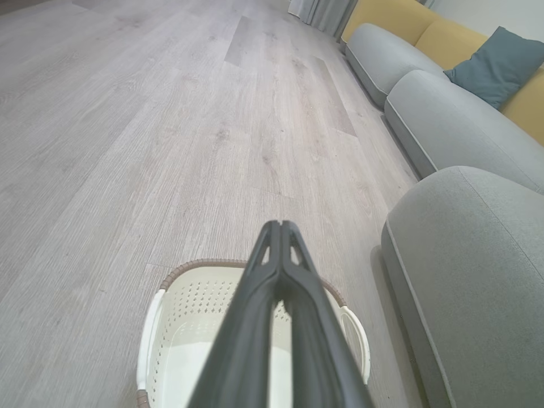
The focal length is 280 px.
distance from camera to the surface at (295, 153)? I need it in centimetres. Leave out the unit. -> 103.3
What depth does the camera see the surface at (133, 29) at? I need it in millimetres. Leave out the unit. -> 1258
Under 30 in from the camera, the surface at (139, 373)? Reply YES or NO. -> YES.
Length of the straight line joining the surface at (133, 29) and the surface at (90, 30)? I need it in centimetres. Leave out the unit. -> 20.9
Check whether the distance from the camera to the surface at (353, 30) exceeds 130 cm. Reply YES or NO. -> YES.
